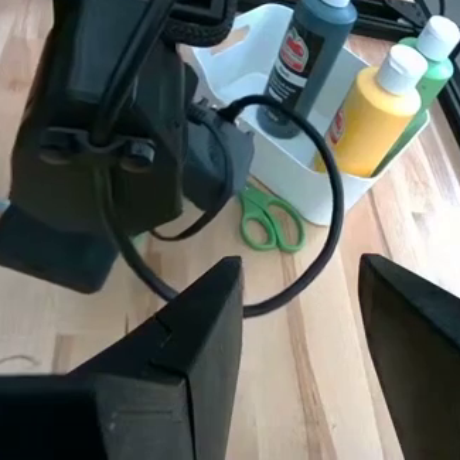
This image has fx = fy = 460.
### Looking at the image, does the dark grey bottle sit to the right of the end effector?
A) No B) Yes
B)

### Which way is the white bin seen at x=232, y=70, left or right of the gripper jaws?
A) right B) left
B)

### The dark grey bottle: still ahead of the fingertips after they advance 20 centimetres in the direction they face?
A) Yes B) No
A)

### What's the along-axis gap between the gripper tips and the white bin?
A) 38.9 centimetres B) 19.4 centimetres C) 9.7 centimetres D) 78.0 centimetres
A)

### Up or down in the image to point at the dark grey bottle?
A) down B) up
B)

